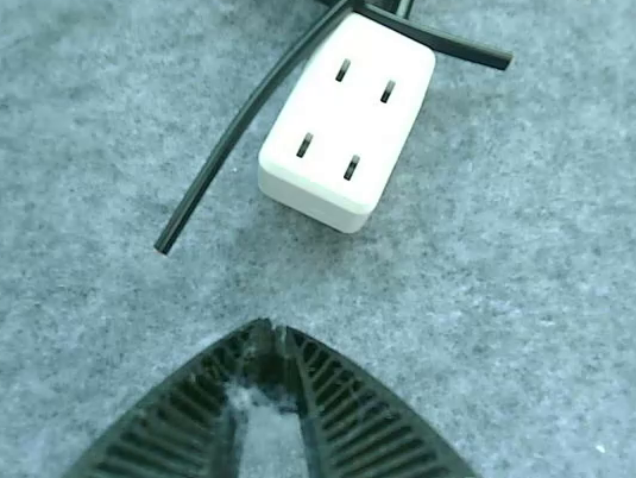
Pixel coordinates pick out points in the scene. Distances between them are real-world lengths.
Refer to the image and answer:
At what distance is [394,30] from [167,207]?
0.254 feet

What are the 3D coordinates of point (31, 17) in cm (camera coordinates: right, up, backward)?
(-8.5, 6.6, -16.1)

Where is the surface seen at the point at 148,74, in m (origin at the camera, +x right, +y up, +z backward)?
(-0.049, 0.048, -0.157)

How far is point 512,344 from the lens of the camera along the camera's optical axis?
140 millimetres

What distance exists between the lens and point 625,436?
135 millimetres

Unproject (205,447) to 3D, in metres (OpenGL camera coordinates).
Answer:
(-0.019, -0.035, -0.089)

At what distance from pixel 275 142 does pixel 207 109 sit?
0.037m

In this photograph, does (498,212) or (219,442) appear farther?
(498,212)

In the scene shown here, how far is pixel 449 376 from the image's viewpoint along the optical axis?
0.454ft

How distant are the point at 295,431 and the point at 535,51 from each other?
0.413 ft

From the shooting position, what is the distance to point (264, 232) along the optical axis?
147 millimetres

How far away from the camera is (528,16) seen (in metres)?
0.159

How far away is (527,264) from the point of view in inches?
5.67

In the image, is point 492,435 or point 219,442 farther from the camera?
point 492,435

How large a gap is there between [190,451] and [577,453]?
0.325 ft

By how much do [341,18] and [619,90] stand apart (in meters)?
0.083

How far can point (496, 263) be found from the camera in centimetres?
14.4

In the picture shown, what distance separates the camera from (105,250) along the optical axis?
0.146 m

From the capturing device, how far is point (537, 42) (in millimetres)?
157
